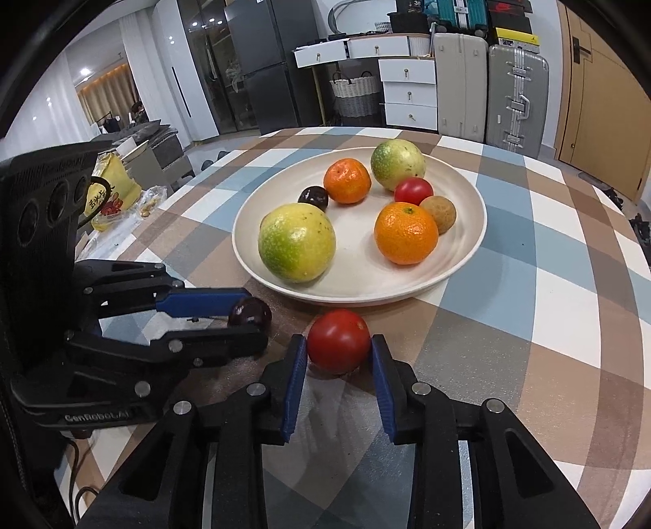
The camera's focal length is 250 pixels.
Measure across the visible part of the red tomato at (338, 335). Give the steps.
Physical size ≈ 3.5 cm
Endpoints: (338, 308), (338, 375)
Size in pixels = 375 - 308 = 67 px
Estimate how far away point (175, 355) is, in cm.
9.5
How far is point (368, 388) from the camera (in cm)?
11.9
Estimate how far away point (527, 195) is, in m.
0.199
